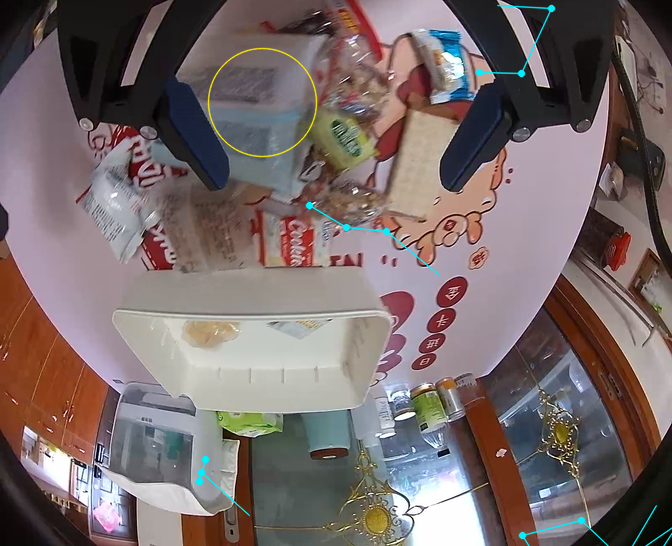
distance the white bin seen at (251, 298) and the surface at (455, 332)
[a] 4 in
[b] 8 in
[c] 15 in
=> c
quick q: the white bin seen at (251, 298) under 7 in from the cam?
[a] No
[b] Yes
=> a
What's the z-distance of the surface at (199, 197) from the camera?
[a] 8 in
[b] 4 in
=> a
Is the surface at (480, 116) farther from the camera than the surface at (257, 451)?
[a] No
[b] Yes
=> a
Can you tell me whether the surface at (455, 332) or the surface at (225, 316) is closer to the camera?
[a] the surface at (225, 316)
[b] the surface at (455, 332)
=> a
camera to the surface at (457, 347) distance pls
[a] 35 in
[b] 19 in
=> b
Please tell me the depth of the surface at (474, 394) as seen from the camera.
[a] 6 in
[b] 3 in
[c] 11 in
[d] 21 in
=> d
